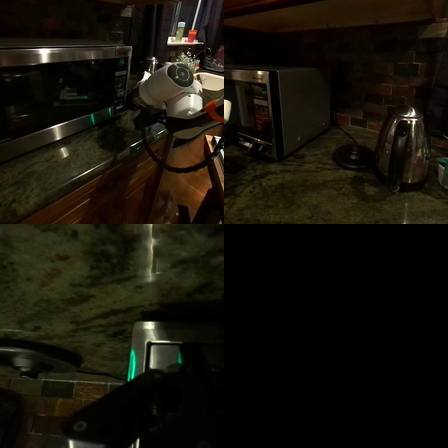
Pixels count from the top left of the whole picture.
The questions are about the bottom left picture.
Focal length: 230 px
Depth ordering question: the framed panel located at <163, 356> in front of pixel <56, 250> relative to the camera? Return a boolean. False
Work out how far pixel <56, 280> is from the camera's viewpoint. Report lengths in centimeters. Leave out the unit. 18
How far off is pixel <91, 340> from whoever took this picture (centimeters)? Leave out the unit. 31
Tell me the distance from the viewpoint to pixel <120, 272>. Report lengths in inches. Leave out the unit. 6
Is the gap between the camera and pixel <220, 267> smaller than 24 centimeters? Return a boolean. True
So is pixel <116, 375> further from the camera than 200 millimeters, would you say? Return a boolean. True
